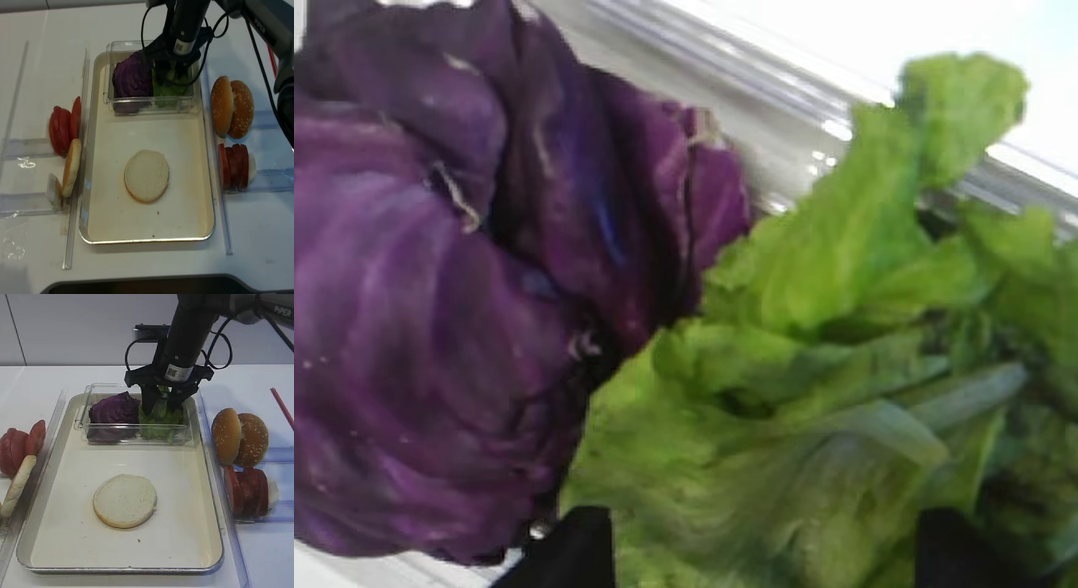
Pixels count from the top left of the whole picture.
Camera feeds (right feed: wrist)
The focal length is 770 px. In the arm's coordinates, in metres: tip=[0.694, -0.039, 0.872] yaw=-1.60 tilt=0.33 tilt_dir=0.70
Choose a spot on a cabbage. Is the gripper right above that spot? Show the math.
Cabbage: pixel (415, 315)
Spot straight below the gripper: (780, 540)
Error right in the image ≈ -0.057 m
Error up in the image ≈ 0.038 m
Image right, in the arm's axes = (cos(yaw), sin(yaw)) = (cos(-1.60), sin(-1.60)) = (-0.029, -1.000)
Image up, in the arm's axes = (-sin(yaw), cos(yaw)) = (1.000, -0.029)
Move = error right × image right + error up × image up = -0.057 × (-0.029, -1.000) + 0.038 × (1.000, -0.029) = (0.040, 0.056) m
Goal = tip + move = (0.694, -0.039) + (0.040, 0.056) = (0.734, 0.017) m
Distance to move = √(0.040² + 0.056²) = 0.069 m
Lined up (within 0.02 m)? 0.069 ≥ 0.02, so no
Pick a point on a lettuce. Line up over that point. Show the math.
Lettuce: pixel (872, 413)
Spot straight below the gripper: (780, 540)
Error right in the image ≈ 0.015 m
Error up in the image ≈ 0.026 m
Image right, in the arm's axes = (cos(yaw), sin(yaw)) = (cos(-1.60), sin(-1.60)) = (-0.029, -1.000)
Image up, in the arm's axes = (-sin(yaw), cos(yaw)) = (1.000, -0.029)
Move = error right × image right + error up × image up = 0.015 × (-0.029, -1.000) + 0.026 × (1.000, -0.029) = (0.026, -0.016) m
Goal = tip + move = (0.694, -0.039) + (0.026, -0.016) = (0.720, -0.055) m
Distance to move = √(0.026² + (-0.016)²) = 0.031 m
Lined up before the move (within 0.02 m)? 0.031 ≥ 0.02, so no
